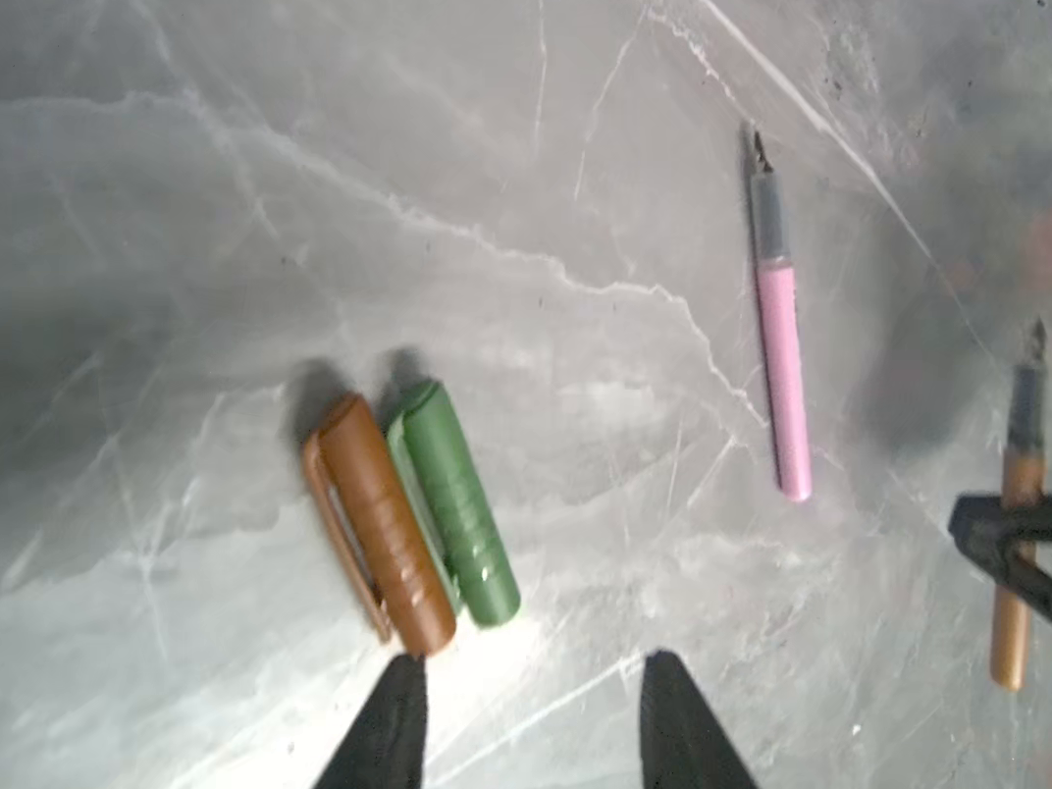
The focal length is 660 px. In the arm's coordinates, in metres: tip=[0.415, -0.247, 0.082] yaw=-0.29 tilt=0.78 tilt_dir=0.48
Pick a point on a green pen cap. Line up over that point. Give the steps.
Green pen cap: at (436, 467)
Where the gripper would land: (373, 581)
Gap right in the image ≈ 0.013 m
Gap up in the image ≈ 0.022 m
Image right, in the arm's axes = (cos(yaw), sin(yaw)) = (cos(-0.29), sin(-0.29)) = (0.958, -0.286)
Image up, in the arm's axes = (-sin(yaw), cos(yaw)) = (0.286, 0.958)
Move = gap right × image right + gap up × image up = 0.013 × (0.958, -0.286) + 0.022 × (0.286, 0.958) = (0.019, 0.017) m
Goal = tip + move = (0.415, -0.247) + (0.019, 0.017) = (0.434, -0.230) m
Length of the move = √(0.019² + 0.017²) = 0.025 m
Lined up to begin with (within 0.02 m)? 0.025 ≥ 0.02, so no
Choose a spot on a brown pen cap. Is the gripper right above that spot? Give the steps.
Brown pen cap: at (344, 450)
Where the gripper would land: (373, 581)
Gap right in the image ≈ -0.007 m
Gap up in the image ≈ 0.027 m
Image right, in the arm's axes = (cos(yaw), sin(yaw)) = (cos(-0.29), sin(-0.29)) = (0.958, -0.286)
Image up, in the arm's axes = (-sin(yaw), cos(yaw)) = (0.286, 0.958)
Move = gap right × image right + gap up × image up = -0.007 × (0.958, -0.286) + 0.027 × (0.286, 0.958) = (0.001, 0.028) m
Goal = tip + move = (0.415, -0.247) + (0.001, 0.028) = (0.416, -0.219) m
Length of the move = √(0.001² + 0.028²) = 0.028 m
Lined up (within 0.02 m)? 0.028 ≥ 0.02, so no
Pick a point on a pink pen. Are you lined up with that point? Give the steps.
Pink pen: at (763, 184)
Where the gripper would land: (373, 581)
Gap right in the image ≈ 0.137 m
Gap up in the image ≈ 0.098 m
Image right, in the arm's axes = (cos(yaw), sin(yaw)) = (cos(-0.29), sin(-0.29)) = (0.958, -0.286)
Image up, in the arm's axes = (-sin(yaw), cos(yaw)) = (0.286, 0.958)
Move = gap right × image right + gap up × image up = 0.137 × (0.958, -0.286) + 0.098 × (0.286, 0.958) = (0.159, 0.055) m
Goal = tip + move = (0.415, -0.247) + (0.159, 0.055) = (0.574, -0.192) m
Length of the move = √(0.159² + 0.055²) = 0.168 m
Lined up (within 0.02 m)? 0.168 ≥ 0.02, so no
